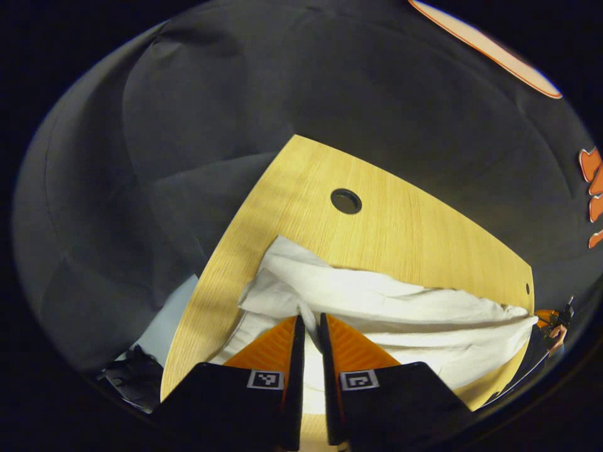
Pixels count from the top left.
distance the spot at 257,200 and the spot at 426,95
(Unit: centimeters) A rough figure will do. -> About 37 centimeters.
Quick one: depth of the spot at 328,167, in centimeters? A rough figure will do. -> About 41 centimeters.
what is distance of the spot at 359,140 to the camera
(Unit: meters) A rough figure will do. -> About 0.39 meters.
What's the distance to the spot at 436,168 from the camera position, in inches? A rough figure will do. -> About 15 inches.
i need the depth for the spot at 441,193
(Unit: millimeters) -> About 440 millimeters.
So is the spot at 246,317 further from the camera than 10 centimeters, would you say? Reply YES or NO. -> YES.
